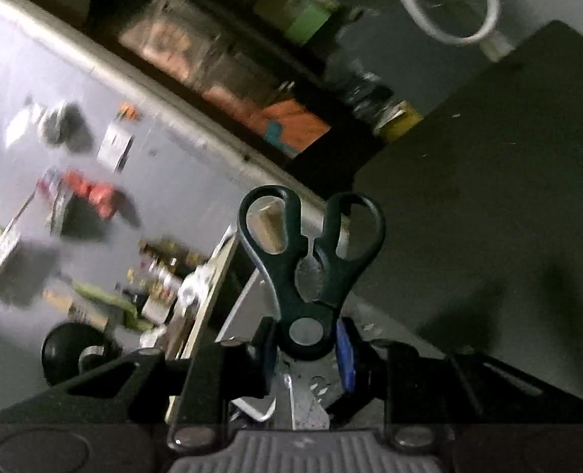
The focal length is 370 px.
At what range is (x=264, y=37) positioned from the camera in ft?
5.68

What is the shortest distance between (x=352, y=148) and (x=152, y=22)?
1.23 metres

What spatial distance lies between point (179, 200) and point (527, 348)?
1.17 metres

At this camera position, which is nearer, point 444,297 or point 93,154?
point 444,297

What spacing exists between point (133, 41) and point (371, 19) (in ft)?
4.33

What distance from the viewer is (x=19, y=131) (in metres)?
1.14

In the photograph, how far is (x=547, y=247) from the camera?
0.26 metres

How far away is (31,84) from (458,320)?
1.38m

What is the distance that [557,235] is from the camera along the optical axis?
0.26 metres

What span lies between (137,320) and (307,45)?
5.558 feet

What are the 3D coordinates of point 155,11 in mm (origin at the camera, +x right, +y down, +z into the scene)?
(-677, -1100, 1528)

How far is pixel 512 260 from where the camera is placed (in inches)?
11.48

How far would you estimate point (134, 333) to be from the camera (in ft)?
4.58

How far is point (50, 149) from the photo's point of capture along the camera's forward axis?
1185 mm

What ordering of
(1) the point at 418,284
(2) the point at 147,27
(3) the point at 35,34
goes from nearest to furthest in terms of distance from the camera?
(1) the point at 418,284
(3) the point at 35,34
(2) the point at 147,27

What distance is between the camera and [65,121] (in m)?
1.08

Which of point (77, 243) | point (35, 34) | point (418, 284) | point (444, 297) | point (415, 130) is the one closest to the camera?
point (444, 297)

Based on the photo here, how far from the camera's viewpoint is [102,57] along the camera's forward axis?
0.92m

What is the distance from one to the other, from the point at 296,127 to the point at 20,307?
1534 mm

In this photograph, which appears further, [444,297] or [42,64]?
[42,64]

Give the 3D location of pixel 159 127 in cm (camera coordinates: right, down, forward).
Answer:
(-39.6, -32.3, 104.5)

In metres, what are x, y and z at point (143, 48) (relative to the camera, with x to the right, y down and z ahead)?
(-0.789, -0.989, 1.715)

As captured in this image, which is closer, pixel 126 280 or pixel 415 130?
pixel 415 130
